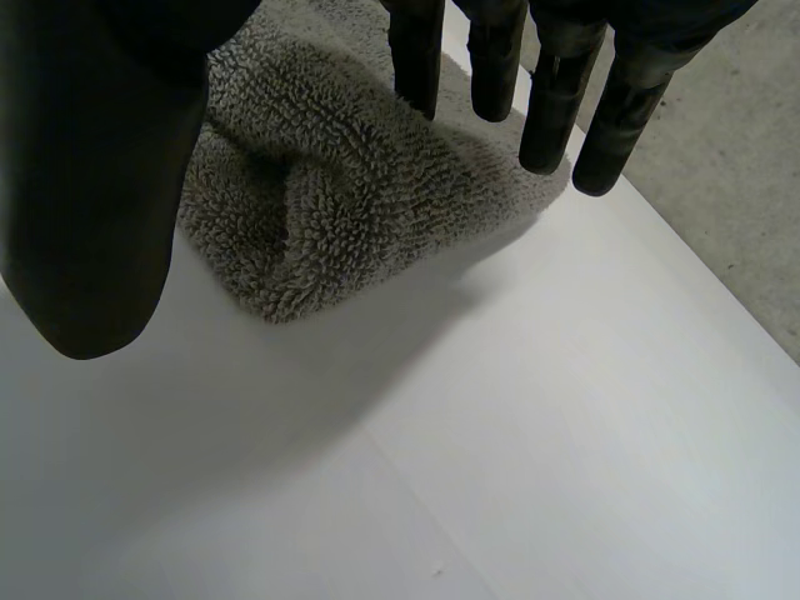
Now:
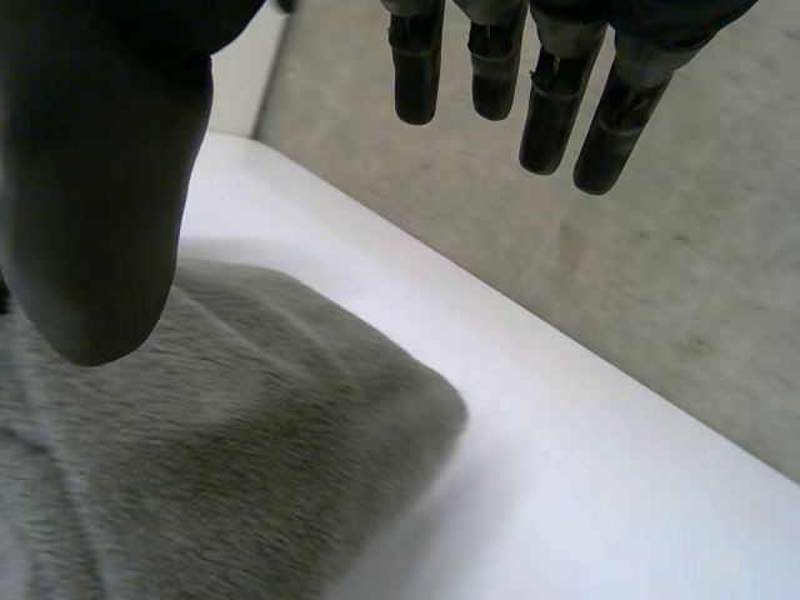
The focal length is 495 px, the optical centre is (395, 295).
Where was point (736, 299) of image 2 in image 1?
[716, 59]
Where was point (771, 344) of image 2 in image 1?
[729, 114]
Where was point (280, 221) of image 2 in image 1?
out of view
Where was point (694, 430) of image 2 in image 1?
[625, 187]
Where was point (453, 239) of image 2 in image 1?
out of view
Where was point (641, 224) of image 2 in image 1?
out of view
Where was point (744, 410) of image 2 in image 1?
[676, 180]
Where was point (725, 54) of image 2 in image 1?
out of view
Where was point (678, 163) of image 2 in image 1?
out of view
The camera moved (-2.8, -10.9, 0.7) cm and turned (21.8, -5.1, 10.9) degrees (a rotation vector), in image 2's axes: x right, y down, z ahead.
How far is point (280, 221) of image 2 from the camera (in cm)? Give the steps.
Match in image 1: out of view, so can't triangulate
Depth ≈ 58.9 cm
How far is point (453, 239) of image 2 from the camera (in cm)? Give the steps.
Match in image 1: out of view, so can't triangulate
Depth ≈ 71.0 cm
